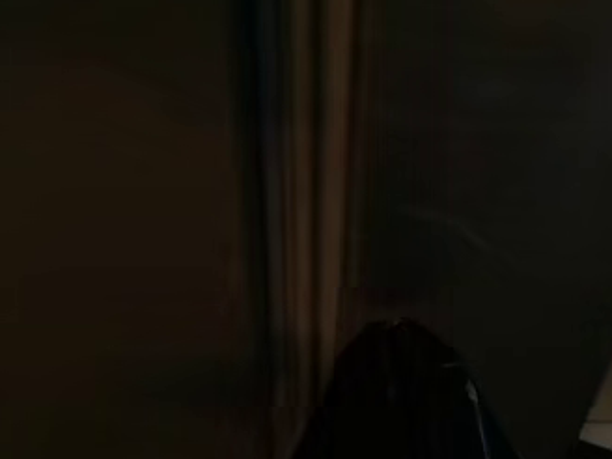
| the surface at (292, 133) depth from viewpoint | 8.5 centimeters. |
| the surface at (237, 323) z-depth | 10.3 centimeters. |
| the surface at (286, 362) ↔ the surface at (359, 306) distance | 1.3 centimeters. |
| farthest of the surface at (359, 306) and the surface at (262, 105) | The surface at (359, 306). |
